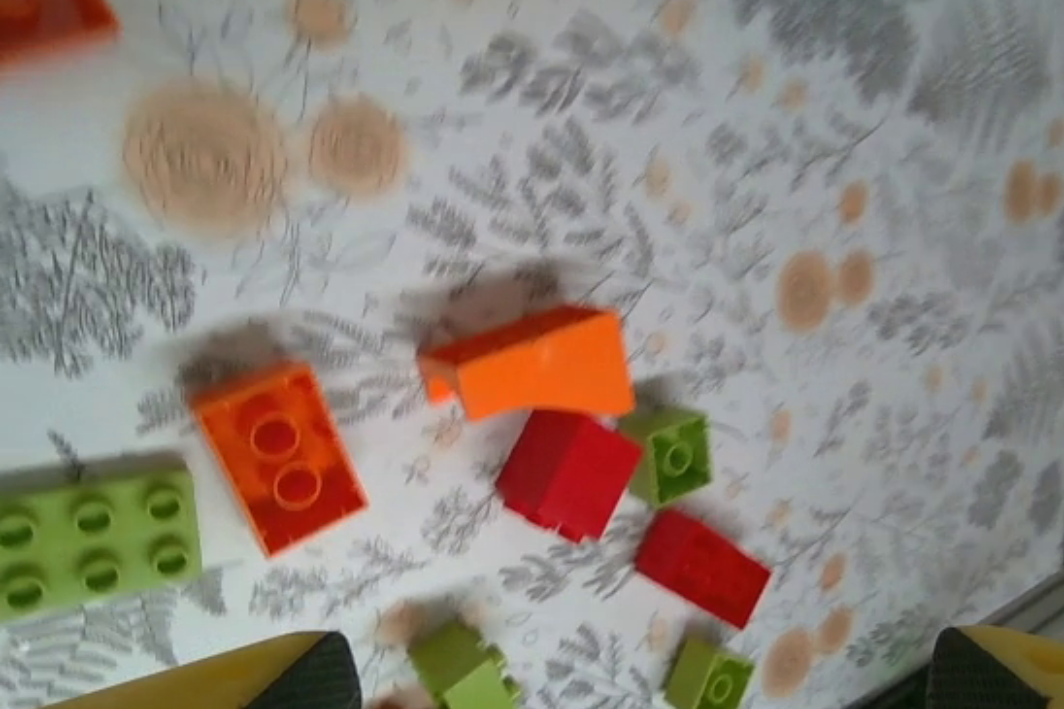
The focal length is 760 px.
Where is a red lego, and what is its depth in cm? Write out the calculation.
Pixel: (567, 472)
Opposite edges: (539, 524), (595, 420)
Apparent size = √((595 - 539)² + (524 - 420)²) = 118 px
Real size ≈ 4.1 cm
Depth = focal length · real size / apparent size = 760 · 4.1 / 118 = 26.4 cm
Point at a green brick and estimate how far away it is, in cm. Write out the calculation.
Pixel: (80, 542)
Opposite edges: (85, 484), (103, 595)
Apparent size = √((103 - 85)² + (595 - 484)²) = 112 px
Real size ≈ 3.0 cm
Depth = focal length · real size / apparent size = 760 · 3.0 / 112 = 20.4 cm
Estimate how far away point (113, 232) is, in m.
0.197
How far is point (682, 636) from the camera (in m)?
0.358
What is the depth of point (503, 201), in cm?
26.5
